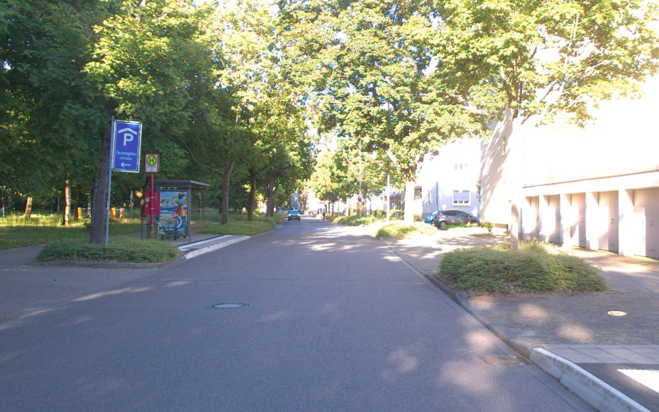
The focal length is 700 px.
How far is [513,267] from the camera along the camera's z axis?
12.8m

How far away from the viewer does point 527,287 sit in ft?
41.1

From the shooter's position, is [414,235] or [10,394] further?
[414,235]

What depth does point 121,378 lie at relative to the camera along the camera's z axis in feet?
23.1

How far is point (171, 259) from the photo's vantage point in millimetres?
21339

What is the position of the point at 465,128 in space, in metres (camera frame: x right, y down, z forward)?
(6.71, -3.64, 34.03)

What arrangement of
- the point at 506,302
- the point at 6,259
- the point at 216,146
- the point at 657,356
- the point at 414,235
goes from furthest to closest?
the point at 216,146 → the point at 414,235 → the point at 6,259 → the point at 506,302 → the point at 657,356

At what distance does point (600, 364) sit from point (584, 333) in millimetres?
2191

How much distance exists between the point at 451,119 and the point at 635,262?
54.4 ft

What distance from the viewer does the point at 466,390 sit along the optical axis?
21.5ft

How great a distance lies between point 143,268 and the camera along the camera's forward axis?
62.4 ft

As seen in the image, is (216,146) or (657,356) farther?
(216,146)

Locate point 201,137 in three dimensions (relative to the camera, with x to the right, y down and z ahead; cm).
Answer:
(-892, -454, 4925)

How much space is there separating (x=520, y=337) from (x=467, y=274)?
418 centimetres

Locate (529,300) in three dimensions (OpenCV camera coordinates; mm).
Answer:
(3508, 1570, 12054)

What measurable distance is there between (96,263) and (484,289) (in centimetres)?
1076

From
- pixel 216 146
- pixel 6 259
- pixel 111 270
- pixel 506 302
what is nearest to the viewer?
pixel 506 302

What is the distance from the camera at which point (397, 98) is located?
3323 centimetres

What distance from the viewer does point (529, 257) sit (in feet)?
42.9

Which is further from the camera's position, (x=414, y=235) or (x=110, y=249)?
(x=414, y=235)

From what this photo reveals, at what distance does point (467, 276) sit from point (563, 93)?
4252 mm

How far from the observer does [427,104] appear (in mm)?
39130

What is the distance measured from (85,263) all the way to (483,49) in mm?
11555
